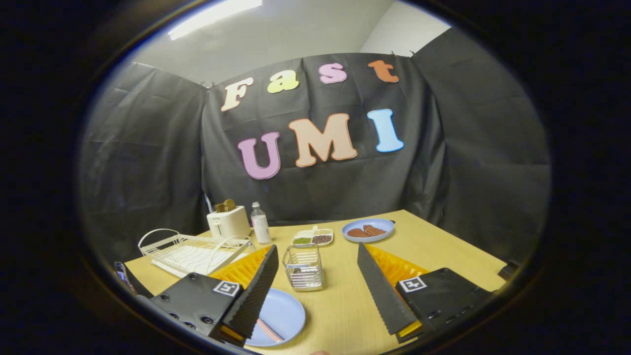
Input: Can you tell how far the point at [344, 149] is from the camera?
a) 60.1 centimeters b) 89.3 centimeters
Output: b)
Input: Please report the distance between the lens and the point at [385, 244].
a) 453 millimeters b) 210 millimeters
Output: a)
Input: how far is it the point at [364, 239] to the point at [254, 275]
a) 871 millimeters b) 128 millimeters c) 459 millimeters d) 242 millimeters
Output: c)
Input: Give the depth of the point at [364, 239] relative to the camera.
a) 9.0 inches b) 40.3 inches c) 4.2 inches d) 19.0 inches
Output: d)
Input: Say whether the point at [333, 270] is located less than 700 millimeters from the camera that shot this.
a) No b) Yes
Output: b)
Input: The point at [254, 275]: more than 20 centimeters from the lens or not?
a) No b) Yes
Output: a)
